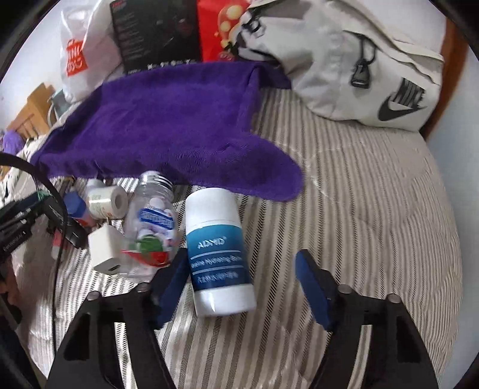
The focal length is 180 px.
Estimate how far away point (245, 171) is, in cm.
12.7
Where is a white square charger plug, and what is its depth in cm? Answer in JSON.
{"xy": [103, 250], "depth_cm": 10.0}
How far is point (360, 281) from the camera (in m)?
0.11
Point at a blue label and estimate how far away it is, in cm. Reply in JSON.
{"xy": [218, 251], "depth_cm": 9.6}
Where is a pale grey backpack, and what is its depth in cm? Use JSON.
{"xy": [344, 66], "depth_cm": 13.3}
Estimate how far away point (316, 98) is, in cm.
18.8
